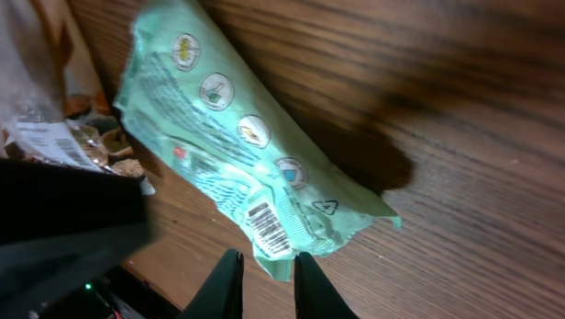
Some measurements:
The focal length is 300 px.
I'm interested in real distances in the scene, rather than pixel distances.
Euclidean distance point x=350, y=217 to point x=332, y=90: 1.9 in
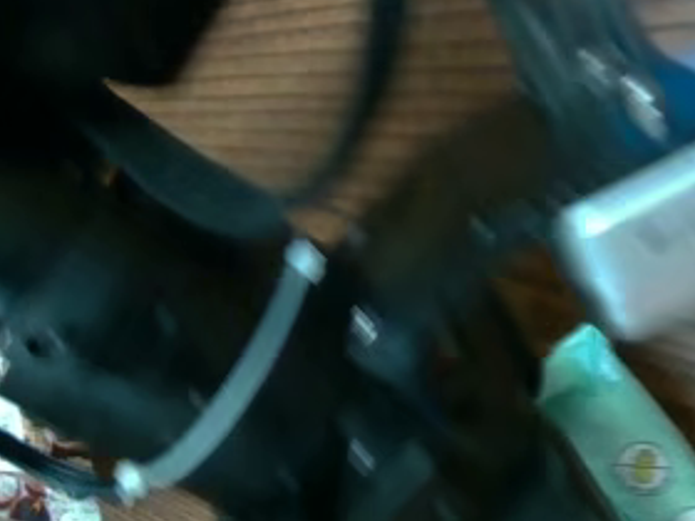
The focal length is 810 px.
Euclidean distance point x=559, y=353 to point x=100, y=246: 5.4 in
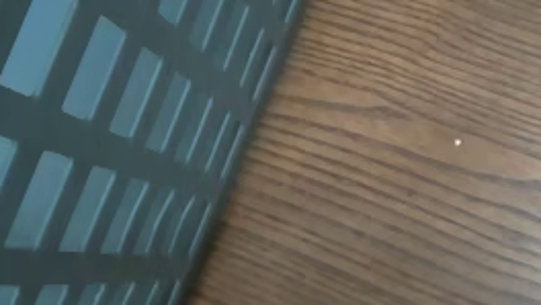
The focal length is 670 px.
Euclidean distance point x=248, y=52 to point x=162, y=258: 3.5 in
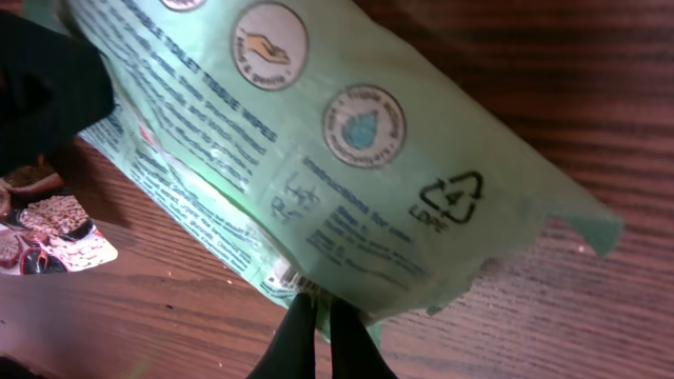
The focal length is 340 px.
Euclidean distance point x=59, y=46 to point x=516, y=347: 5.3 in
